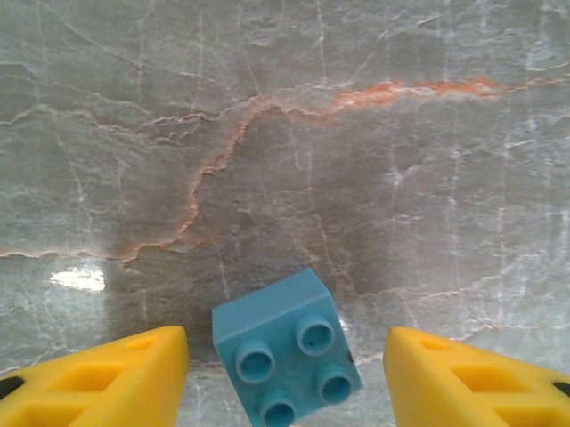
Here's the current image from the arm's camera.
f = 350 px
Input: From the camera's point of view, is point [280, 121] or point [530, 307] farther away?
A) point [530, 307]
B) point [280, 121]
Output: A
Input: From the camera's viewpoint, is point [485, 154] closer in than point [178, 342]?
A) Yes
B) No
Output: B
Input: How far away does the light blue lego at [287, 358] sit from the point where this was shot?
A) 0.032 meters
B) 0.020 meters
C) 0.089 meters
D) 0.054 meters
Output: C
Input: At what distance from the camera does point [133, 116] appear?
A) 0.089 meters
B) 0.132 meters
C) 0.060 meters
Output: A
